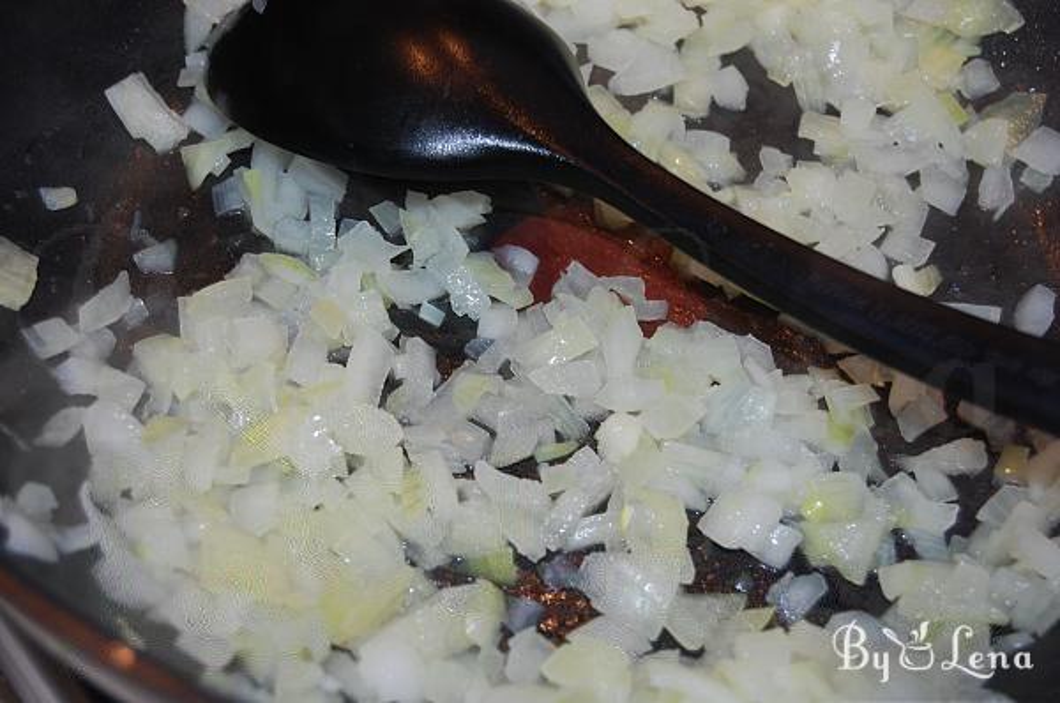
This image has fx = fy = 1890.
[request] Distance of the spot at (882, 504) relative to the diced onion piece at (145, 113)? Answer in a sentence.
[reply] A string stretched from the diced onion piece at (145, 113) to the spot at (882, 504) would measure 13.3 centimetres.
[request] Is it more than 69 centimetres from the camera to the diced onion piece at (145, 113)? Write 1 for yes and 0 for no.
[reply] 0
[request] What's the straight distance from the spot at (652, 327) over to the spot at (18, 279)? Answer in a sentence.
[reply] The 3D distance between the spot at (652, 327) and the spot at (18, 279) comes to 9.7 centimetres.
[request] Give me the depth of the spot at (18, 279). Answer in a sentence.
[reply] The camera's distance to the spot at (18, 279) comes out to 28.5 centimetres.
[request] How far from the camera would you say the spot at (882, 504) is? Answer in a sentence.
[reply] By my estimate, the spot at (882, 504) is 27.8 centimetres from the camera.
